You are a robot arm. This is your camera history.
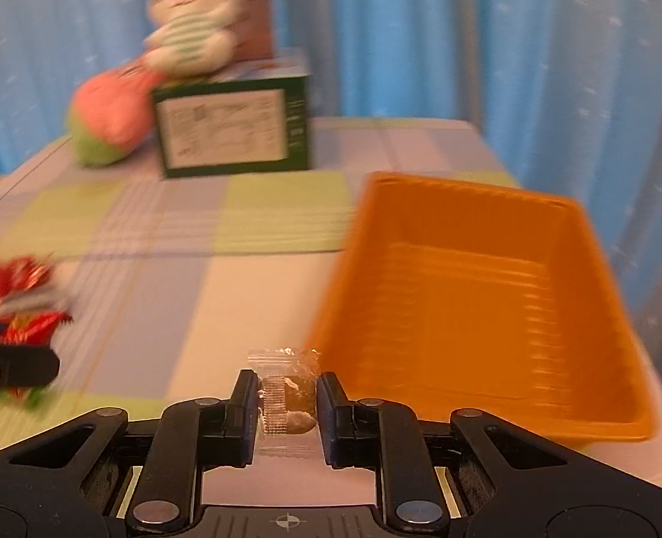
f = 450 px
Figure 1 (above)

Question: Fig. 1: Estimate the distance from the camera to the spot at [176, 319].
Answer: roughly 14.4in

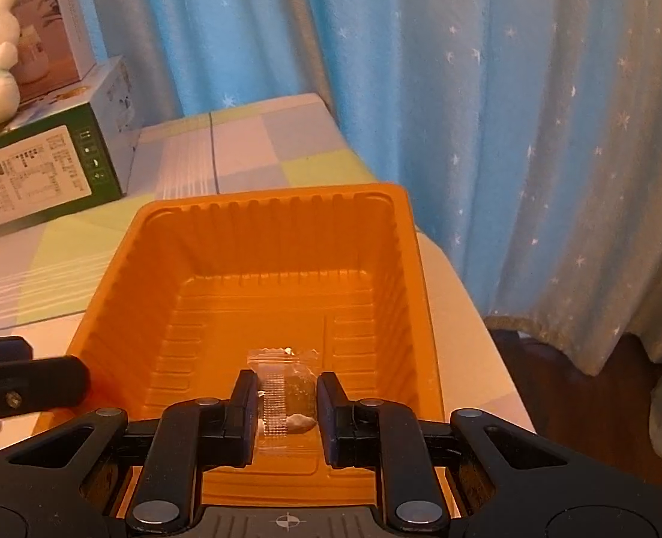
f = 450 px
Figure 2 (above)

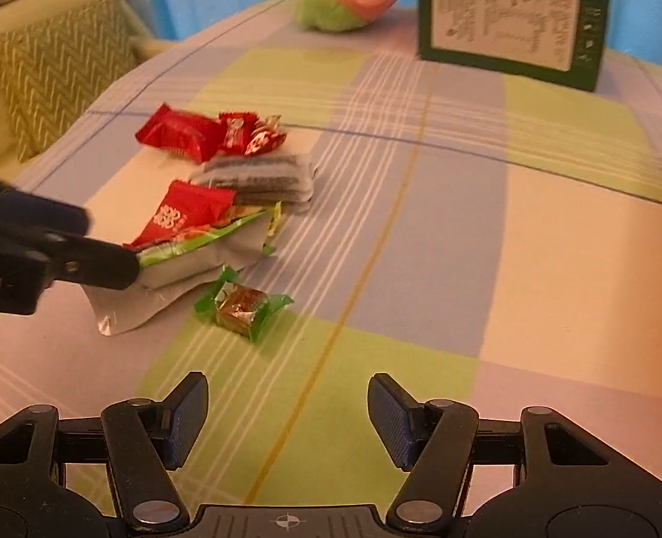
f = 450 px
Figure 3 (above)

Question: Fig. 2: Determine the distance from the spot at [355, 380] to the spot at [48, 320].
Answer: roughly 11.0in

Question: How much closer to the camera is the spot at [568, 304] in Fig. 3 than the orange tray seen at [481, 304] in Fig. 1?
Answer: 5.9in

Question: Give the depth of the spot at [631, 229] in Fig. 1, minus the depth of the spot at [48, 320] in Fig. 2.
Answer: 20.0in

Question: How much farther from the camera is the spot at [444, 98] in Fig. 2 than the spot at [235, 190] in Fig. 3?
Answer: 17.2in

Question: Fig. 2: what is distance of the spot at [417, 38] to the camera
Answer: roughly 26.4in

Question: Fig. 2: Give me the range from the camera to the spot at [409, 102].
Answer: roughly 30.2in

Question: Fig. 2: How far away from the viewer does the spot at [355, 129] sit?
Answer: roughly 31.2in

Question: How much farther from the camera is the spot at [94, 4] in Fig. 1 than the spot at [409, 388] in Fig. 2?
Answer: 21.5in

